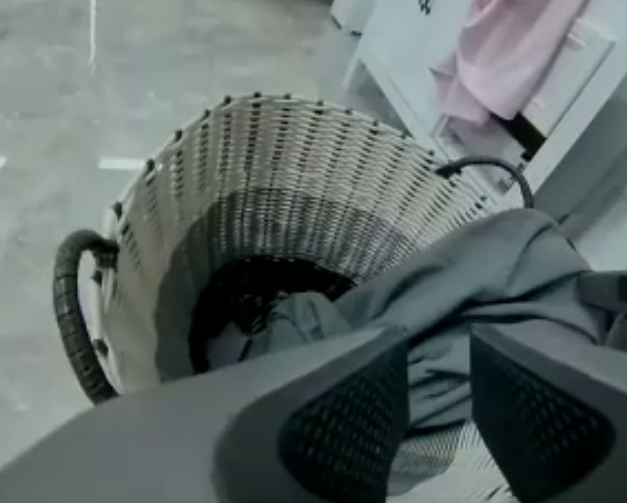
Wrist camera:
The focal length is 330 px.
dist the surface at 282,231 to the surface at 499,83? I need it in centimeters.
48.7 centimeters.

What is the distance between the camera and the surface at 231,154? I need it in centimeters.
41.2 centimeters.

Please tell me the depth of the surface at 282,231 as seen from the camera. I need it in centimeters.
54.9 centimeters.

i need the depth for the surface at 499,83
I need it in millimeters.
512 millimeters.

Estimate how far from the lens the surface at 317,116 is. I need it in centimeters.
40.2 centimeters.

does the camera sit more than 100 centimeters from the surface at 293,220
No.

